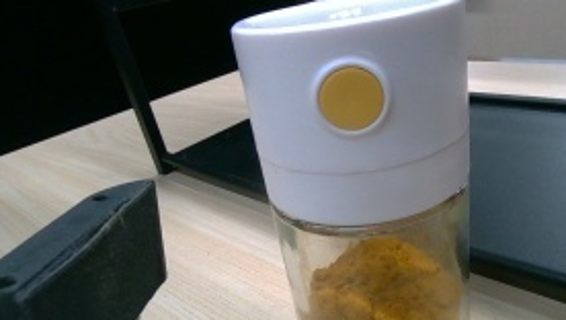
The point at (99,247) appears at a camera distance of 7.7 cm.
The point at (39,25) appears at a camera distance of 112.9 cm.
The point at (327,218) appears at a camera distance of 11.7 cm.
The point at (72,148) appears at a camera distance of 49.7 cm.
